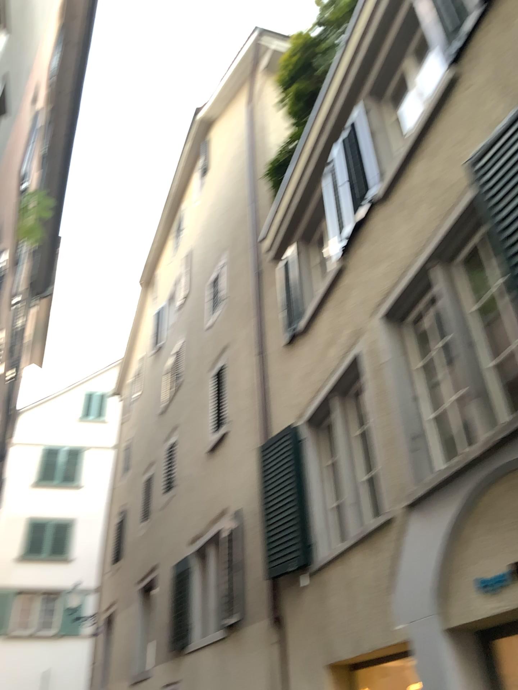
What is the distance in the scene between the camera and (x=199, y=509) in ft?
13.7

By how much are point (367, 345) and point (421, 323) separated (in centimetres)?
51

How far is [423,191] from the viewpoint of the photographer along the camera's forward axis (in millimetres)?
4703

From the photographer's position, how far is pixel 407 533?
14.0 feet

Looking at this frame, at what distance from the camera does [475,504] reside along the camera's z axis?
362 cm

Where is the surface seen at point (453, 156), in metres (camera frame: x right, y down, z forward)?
(1.43, -1.39, 4.30)

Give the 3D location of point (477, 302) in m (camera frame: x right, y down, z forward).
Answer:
(1.53, -0.29, 4.07)

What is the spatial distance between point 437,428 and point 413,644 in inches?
60.4

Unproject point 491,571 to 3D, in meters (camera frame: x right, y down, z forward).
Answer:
(1.34, 1.33, 3.37)

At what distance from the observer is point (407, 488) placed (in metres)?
4.45

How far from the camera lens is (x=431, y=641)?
3.87 meters

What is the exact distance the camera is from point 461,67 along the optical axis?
4.43 m

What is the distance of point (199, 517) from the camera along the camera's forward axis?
408cm

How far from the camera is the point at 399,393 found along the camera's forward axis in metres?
4.70
